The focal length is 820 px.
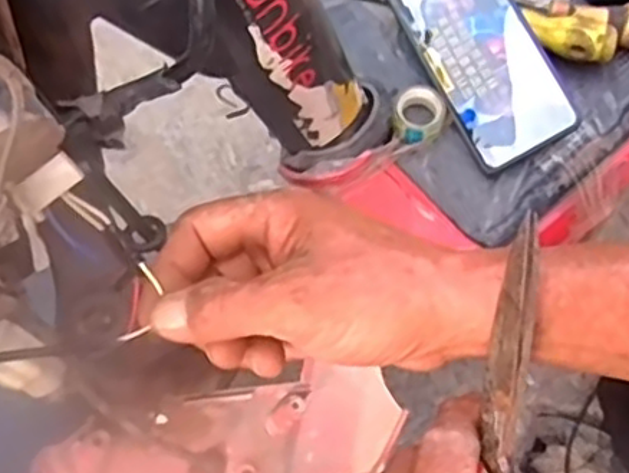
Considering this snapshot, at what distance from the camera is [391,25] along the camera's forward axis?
60.1cm

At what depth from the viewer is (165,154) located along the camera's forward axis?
3.254 feet

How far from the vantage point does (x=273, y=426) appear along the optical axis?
50.9 cm

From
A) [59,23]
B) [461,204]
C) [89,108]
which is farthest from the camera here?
[461,204]

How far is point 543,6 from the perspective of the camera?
1.892ft

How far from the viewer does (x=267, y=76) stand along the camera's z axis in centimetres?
42.0

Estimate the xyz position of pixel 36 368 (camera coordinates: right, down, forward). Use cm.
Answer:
(-10.2, 4.8, 31.6)

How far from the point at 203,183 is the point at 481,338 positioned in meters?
0.692

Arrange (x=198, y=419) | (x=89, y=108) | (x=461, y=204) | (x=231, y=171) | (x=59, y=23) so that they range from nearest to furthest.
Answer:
(x=59, y=23) → (x=89, y=108) → (x=198, y=419) → (x=461, y=204) → (x=231, y=171)

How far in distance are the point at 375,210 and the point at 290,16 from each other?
0.601ft

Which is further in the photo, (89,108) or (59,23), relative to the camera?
(89,108)

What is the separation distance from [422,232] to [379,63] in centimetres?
13.6

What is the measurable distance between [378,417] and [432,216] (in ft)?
0.461

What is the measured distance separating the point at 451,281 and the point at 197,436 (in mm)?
227

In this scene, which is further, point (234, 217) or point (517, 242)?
point (234, 217)

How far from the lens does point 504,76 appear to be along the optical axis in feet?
1.808

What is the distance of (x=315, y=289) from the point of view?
1.012 ft

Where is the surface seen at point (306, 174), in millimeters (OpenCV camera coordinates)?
(-5, -40, 528)

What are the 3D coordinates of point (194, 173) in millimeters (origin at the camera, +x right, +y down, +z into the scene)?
(-141, -76, 986)

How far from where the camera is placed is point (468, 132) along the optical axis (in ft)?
1.826

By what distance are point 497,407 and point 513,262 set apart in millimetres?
58

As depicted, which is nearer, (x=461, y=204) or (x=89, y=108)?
(x=89, y=108)

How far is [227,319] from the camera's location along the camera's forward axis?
1.044 ft
